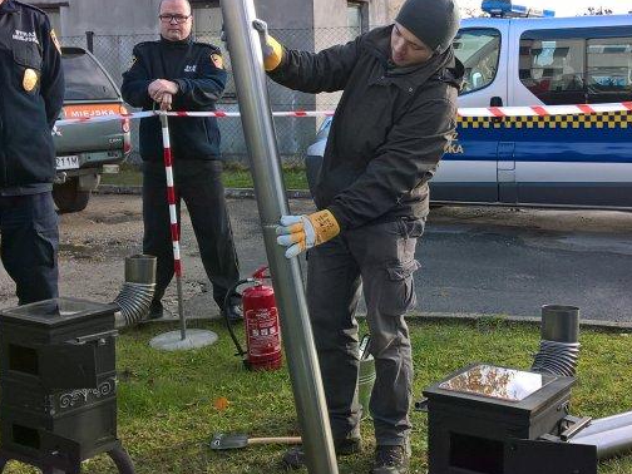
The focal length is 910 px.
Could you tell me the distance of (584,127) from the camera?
8.77m

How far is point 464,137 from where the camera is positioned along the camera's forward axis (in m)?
9.35

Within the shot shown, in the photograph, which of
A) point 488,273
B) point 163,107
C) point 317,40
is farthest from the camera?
point 317,40

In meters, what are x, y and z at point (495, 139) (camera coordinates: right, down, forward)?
(1.84, -1.00, 9.19)

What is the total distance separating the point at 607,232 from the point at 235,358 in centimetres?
542

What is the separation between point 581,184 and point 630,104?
1395 millimetres

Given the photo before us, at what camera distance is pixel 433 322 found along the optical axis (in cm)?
609

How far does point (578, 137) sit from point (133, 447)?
19.8 ft

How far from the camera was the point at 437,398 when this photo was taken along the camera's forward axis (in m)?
2.90

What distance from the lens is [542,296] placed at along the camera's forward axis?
6855 mm

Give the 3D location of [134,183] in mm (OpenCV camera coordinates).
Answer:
(-2834, -842, 14609)

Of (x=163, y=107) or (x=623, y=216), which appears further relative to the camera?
(x=623, y=216)

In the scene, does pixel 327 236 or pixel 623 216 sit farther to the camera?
pixel 623 216

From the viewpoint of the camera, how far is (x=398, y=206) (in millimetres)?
3713

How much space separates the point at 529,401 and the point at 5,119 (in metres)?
2.81

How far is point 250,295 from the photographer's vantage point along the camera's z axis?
16.7ft

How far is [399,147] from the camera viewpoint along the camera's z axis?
357 cm

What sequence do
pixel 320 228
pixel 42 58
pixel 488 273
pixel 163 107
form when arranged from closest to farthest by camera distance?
pixel 320 228, pixel 42 58, pixel 163 107, pixel 488 273

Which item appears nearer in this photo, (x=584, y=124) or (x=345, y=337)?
(x=345, y=337)

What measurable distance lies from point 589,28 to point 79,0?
11.2 metres

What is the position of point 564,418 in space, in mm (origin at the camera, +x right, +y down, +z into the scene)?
(825, 602, 2972)

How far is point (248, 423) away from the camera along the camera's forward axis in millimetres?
4446

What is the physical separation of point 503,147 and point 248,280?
469 centimetres
